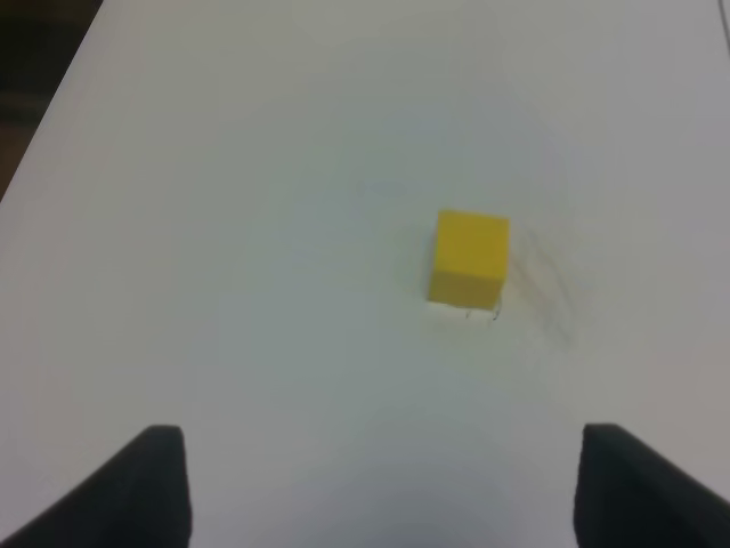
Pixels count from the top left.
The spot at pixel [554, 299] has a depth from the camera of four hundred eleven millimetres.
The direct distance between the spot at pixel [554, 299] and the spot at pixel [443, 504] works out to one hundred thirty-six millimetres.
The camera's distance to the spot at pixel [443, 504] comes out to three hundred fifty-six millimetres.
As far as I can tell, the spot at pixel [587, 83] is four hundred ninety-six millimetres from the camera.
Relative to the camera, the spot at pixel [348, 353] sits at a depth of three hundred ninety-four millimetres.
